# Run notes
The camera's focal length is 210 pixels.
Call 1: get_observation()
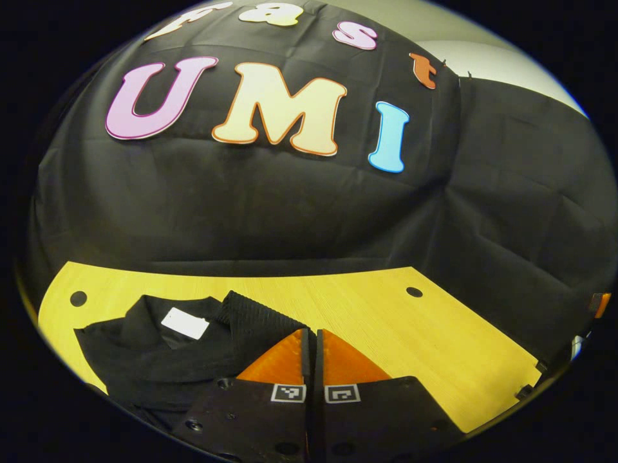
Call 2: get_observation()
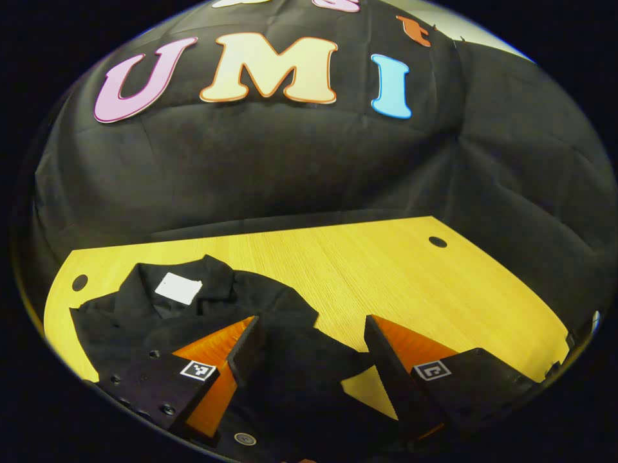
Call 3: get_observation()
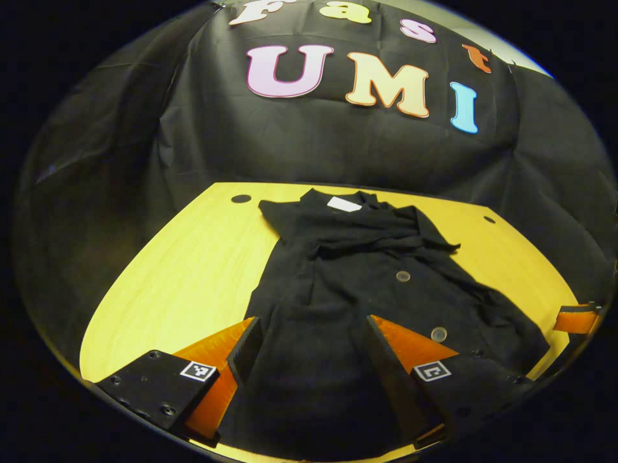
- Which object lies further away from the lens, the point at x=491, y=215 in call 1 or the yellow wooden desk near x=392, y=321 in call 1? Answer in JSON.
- {"estimate": "point at x=491, y=215 in call 1"}
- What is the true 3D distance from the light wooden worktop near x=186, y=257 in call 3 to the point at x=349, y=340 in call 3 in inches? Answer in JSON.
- {"estimate_in": 10}
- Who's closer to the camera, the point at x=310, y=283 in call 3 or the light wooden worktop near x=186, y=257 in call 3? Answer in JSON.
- {"estimate": "point at x=310, y=283 in call 3"}
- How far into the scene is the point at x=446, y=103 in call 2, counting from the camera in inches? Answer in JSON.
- {"estimate_in": 18}
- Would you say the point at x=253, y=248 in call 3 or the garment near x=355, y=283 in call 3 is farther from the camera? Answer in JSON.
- {"estimate": "point at x=253, y=248 in call 3"}
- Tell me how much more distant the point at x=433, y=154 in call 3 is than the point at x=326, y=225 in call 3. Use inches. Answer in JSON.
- {"estimate_in": 13}
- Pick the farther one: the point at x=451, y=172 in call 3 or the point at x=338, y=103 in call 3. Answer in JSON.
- {"estimate": "point at x=451, y=172 in call 3"}
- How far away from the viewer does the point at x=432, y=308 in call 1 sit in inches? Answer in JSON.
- {"estimate_in": 17}
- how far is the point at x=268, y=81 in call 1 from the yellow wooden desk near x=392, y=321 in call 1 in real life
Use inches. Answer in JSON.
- {"estimate_in": 28}
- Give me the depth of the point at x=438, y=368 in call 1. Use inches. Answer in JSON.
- {"estimate_in": 9}
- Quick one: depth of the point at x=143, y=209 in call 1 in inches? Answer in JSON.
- {"estimate_in": 15}
